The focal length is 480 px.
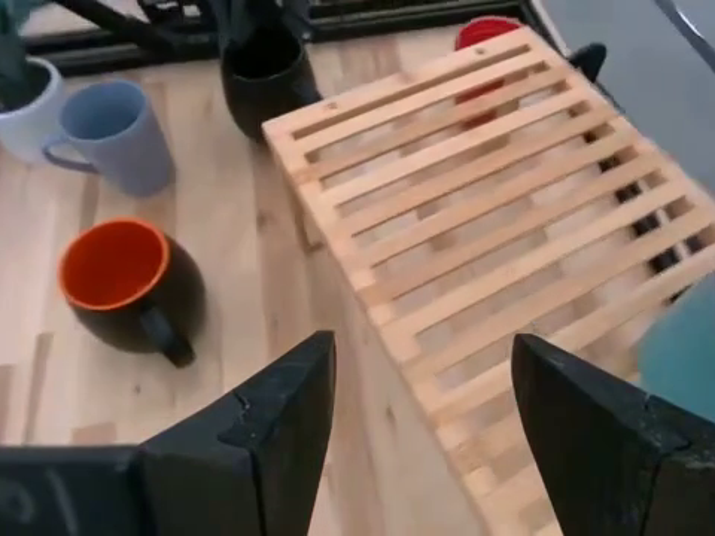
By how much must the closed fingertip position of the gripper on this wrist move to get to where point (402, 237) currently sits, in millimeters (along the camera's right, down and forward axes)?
(15, -40, 221)

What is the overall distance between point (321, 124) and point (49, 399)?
0.36 m

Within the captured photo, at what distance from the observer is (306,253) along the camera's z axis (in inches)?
20.67

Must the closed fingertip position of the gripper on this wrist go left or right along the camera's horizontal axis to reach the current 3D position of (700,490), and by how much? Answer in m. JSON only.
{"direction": "right", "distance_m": 0.020}

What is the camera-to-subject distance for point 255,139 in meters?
0.59

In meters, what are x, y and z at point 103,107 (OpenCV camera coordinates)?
(-0.279, -0.176, 0.546)

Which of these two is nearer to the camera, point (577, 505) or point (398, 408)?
point (577, 505)

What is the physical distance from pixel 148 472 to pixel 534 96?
0.44 metres

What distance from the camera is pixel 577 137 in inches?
14.94

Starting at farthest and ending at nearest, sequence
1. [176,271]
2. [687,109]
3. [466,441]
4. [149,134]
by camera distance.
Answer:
1. [687,109]
2. [149,134]
3. [176,271]
4. [466,441]

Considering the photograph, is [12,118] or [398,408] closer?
[398,408]

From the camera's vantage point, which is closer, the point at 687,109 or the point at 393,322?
the point at 393,322

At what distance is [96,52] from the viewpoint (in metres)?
0.72

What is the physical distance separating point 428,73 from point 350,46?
358 millimetres

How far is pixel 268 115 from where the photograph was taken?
0.55 m

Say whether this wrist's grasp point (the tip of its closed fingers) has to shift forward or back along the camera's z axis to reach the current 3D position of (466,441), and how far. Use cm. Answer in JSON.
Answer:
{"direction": "forward", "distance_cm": 15.0}

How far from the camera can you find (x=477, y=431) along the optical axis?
0.855 ft

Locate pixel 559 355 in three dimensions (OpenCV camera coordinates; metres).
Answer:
(0.038, 0.016, 0.089)

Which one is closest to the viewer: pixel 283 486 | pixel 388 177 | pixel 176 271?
pixel 283 486

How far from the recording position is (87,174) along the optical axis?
0.61 metres

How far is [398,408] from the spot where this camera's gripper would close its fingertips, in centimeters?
35.1

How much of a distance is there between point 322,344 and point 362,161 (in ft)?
0.93

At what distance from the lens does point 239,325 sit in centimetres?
49.4

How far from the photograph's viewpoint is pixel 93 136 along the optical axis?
0.55m

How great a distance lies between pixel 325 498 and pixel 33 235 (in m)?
0.44

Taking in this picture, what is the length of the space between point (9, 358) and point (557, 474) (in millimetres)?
558

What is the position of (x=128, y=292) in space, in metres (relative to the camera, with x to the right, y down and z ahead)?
(-0.214, 0.023, 0.464)
